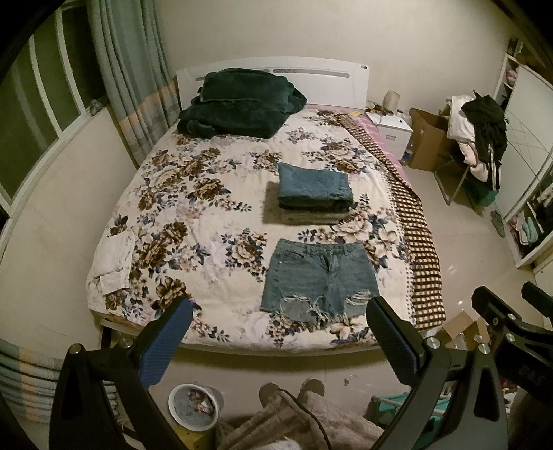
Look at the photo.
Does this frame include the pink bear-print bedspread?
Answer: No
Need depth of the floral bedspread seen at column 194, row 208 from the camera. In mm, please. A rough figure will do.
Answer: 1055 mm
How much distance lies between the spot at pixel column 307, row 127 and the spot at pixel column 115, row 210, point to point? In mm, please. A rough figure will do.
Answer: 1525 mm
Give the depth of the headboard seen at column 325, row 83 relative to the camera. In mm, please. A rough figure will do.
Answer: 1665 mm
